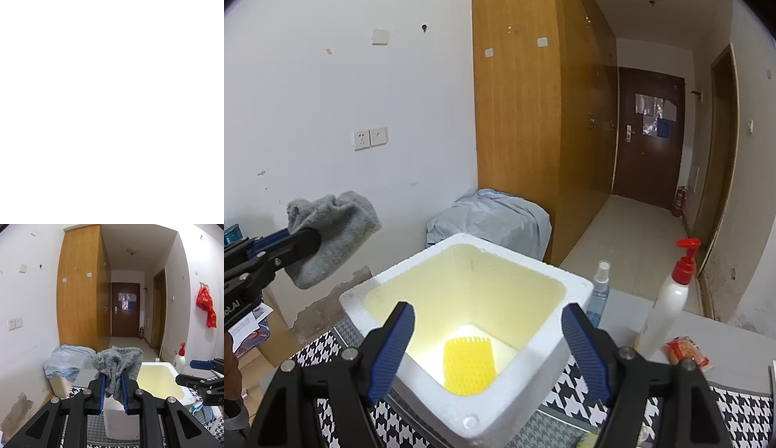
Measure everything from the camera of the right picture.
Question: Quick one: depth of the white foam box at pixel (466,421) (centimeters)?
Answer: Roughly 9.6 centimeters.

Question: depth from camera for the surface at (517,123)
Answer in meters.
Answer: 1.338 meters from the camera.

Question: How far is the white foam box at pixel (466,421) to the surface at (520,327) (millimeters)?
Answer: Just about 183 millimeters.

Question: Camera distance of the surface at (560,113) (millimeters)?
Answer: Roughly 1172 millimeters.

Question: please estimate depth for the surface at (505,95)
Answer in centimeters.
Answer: 130.1 centimeters.

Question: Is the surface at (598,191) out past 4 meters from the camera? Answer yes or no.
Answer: no

